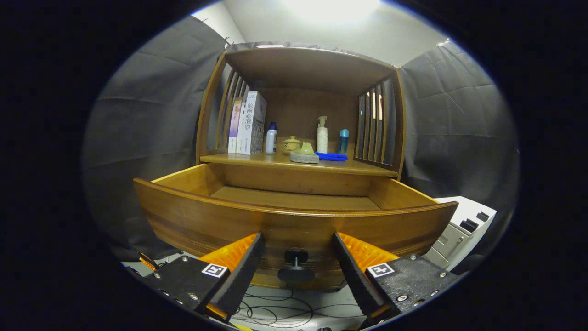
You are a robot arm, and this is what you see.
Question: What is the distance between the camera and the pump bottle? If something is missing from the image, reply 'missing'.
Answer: 23 inches

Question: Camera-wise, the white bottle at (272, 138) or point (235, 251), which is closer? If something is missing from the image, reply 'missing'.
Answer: point (235, 251)

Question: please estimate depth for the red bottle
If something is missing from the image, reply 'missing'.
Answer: missing

